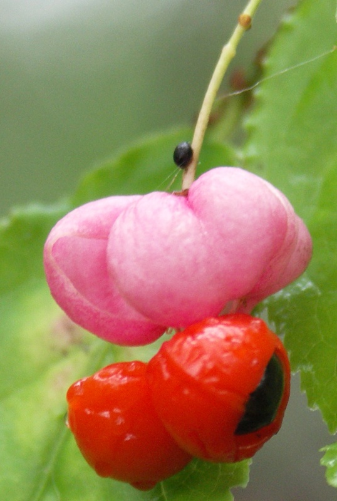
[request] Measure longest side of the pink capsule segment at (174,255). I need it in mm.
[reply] 11 mm
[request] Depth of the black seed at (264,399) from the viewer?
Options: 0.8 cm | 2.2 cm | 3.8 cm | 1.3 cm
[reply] 3.8 cm
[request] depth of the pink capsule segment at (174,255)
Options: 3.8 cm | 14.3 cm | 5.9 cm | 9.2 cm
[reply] 3.8 cm
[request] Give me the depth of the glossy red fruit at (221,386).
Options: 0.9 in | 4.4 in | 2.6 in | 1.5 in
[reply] 1.5 in
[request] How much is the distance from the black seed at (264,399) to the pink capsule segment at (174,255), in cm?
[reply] 0.7 cm
